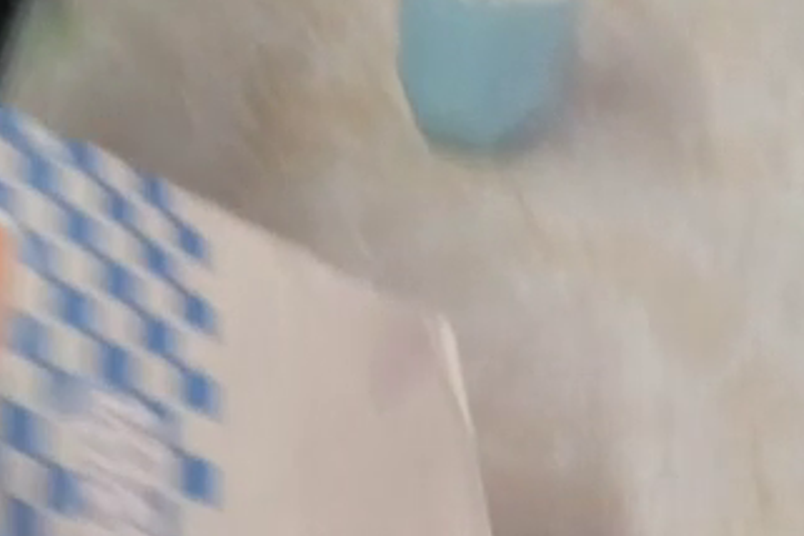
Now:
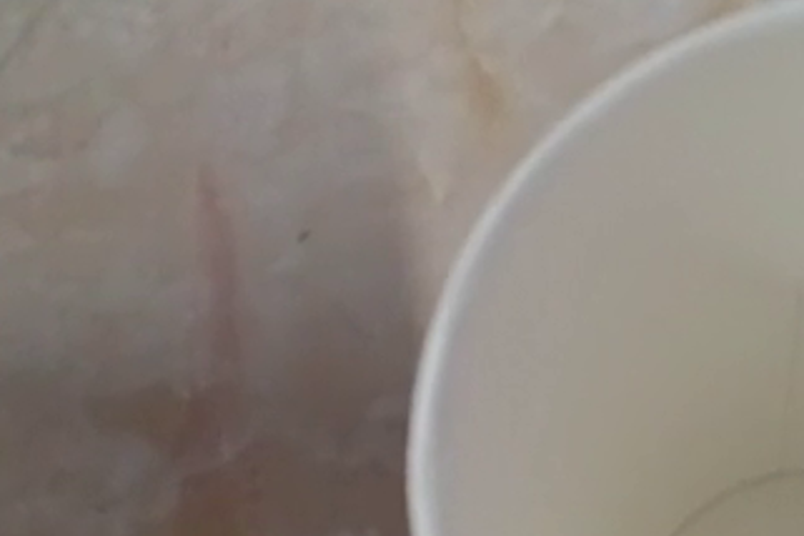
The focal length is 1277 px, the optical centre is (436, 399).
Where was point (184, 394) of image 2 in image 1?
out of view
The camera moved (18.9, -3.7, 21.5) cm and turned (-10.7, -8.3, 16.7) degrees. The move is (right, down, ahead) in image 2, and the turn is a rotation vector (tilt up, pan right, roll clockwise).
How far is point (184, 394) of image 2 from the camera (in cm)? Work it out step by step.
Match in image 1: out of view, so can't triangulate
Estimated depth ≈ 25.7 cm
